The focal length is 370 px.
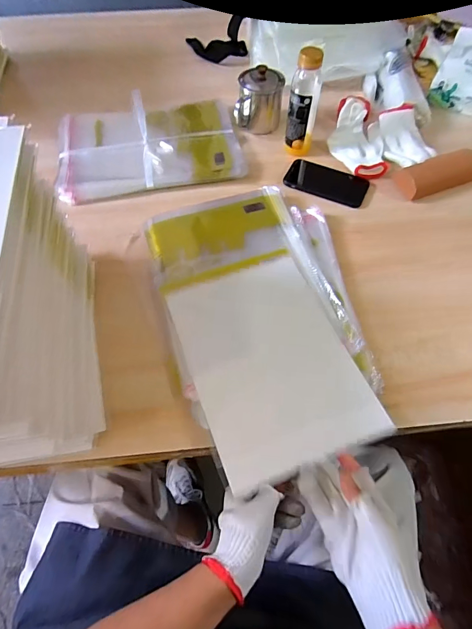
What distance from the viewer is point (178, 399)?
19.54 inches

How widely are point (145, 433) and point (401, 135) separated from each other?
0.700 metres

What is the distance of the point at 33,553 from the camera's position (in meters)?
0.531

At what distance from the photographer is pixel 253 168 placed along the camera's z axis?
709 mm

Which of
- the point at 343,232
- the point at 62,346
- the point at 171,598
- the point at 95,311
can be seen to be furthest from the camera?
the point at 343,232

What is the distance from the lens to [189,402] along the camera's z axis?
1.606 ft

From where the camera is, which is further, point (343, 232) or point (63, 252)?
point (343, 232)

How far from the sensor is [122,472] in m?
0.559

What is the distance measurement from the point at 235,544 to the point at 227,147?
0.652 meters

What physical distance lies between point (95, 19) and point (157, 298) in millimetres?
850

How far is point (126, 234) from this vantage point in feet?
2.052

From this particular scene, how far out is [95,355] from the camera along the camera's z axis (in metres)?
0.508

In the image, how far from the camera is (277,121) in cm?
77.1

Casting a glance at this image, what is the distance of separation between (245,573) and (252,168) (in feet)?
2.089

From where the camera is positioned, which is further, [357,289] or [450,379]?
[357,289]

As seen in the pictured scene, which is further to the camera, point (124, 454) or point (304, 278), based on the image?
point (304, 278)

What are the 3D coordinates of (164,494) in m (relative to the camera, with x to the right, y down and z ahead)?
(-0.137, 0.343, 0.710)

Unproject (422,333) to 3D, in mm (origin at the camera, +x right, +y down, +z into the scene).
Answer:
(273, 27, 544)

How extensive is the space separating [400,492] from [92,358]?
490 mm

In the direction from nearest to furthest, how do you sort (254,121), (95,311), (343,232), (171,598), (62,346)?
(171,598)
(62,346)
(95,311)
(343,232)
(254,121)

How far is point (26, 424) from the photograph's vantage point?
0.322m

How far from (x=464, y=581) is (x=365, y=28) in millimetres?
1330

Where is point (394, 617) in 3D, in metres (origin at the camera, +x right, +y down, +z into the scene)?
(0.138, 0.263, 0.323)
